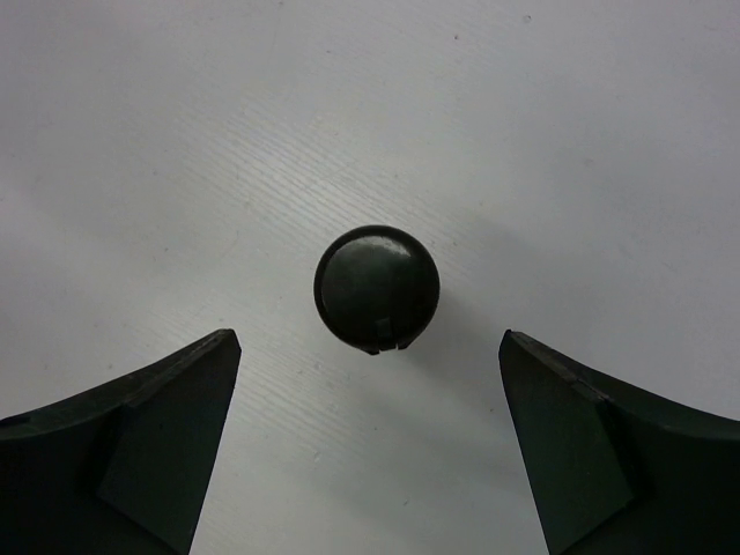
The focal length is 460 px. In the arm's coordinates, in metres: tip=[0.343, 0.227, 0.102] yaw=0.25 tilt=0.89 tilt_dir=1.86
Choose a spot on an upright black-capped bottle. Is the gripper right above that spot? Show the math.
Upright black-capped bottle: at (378, 288)
Spot straight below the gripper: (366, 339)
Error right in the image ≈ 0.005 m
Error up in the image ≈ 0.016 m
Image right, in the arm's axes = (cos(yaw), sin(yaw)) = (cos(0.25), sin(0.25)) = (0.969, 0.247)
Image up, in the arm's axes = (-sin(yaw), cos(yaw)) = (-0.247, 0.969)
Move = error right · image right + error up · image up = 0.005 · (0.969, 0.247) + 0.016 · (-0.247, 0.969) = (0.001, 0.017) m
Goal = tip + move = (0.343, 0.227) + (0.001, 0.017) = (0.344, 0.244) m
Length of the move = √(0.001² + 0.017²) = 0.017 m
Lined up (within 0.02 m)? 0.017 < 0.02, so yes
